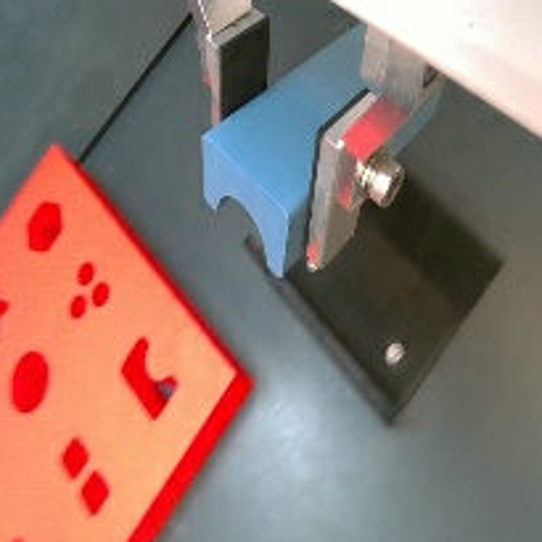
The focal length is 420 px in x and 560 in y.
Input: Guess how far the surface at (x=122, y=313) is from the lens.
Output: That's 11.8 in.
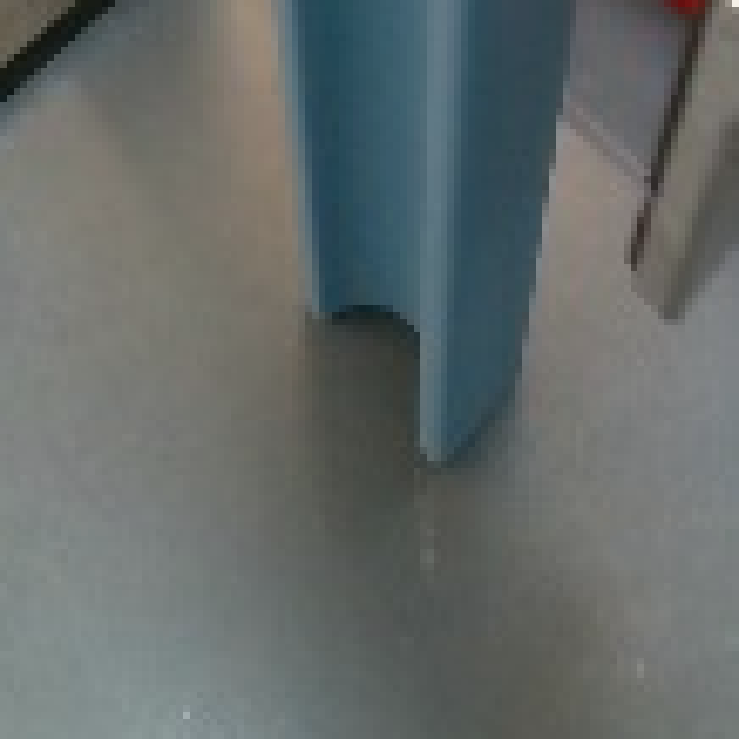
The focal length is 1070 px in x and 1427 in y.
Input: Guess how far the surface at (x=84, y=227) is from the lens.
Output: That's 8.4 in.
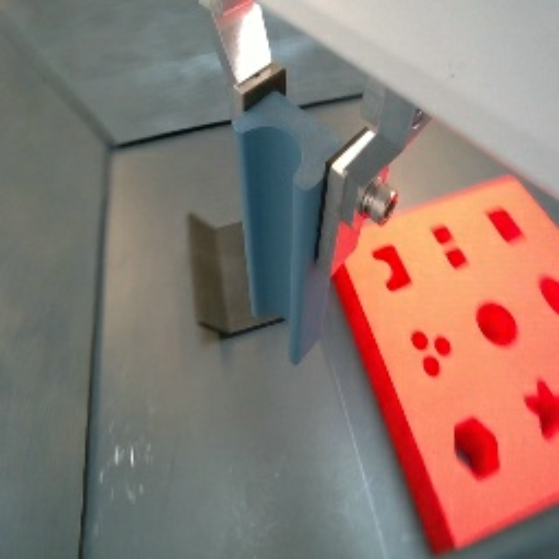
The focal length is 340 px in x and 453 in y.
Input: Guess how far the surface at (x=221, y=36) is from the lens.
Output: That's 4.7 in.
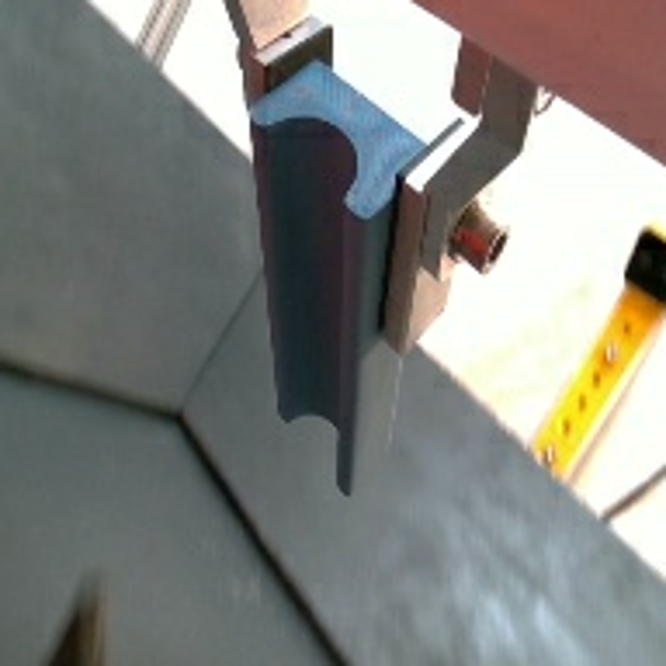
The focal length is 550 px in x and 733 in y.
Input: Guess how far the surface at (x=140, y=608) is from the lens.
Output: That's 9.6 in.
